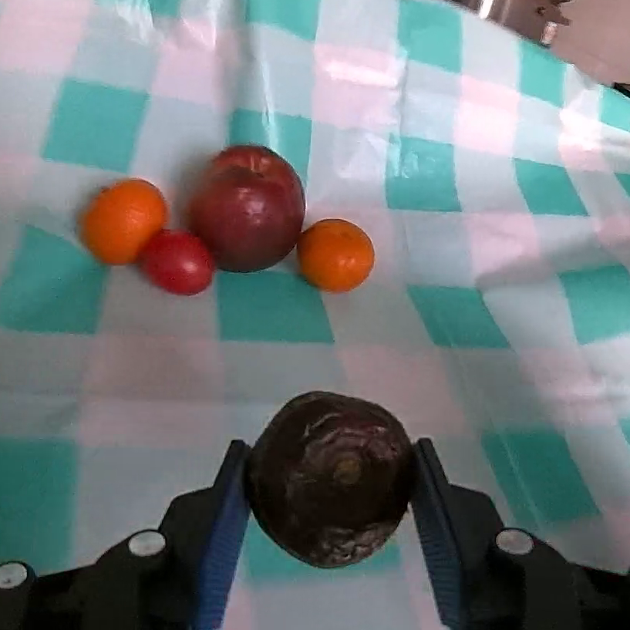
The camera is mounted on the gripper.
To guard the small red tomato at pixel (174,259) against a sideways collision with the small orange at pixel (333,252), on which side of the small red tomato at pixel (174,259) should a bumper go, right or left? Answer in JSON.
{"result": "right"}
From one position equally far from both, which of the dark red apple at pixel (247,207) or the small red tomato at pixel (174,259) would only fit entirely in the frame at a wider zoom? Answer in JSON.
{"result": "the dark red apple"}
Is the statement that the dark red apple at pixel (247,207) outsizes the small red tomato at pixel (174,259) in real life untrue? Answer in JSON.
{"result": "no"}
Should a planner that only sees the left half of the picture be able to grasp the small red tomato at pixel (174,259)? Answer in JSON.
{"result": "yes"}
